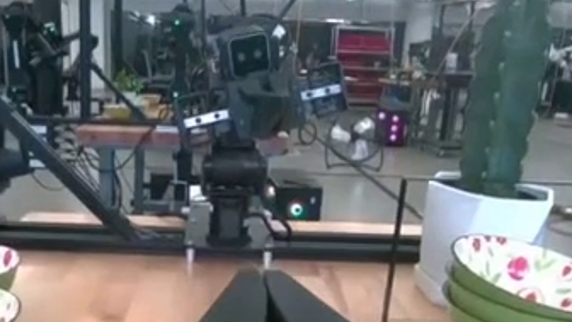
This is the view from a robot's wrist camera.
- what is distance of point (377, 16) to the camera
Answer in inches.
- 199.9in
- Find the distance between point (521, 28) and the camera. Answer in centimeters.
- 64.4cm
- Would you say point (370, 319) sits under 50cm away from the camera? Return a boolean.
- false
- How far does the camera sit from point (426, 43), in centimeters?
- 520.4cm
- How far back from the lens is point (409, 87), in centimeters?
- 498.4cm
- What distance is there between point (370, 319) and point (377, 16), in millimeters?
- 4697mm
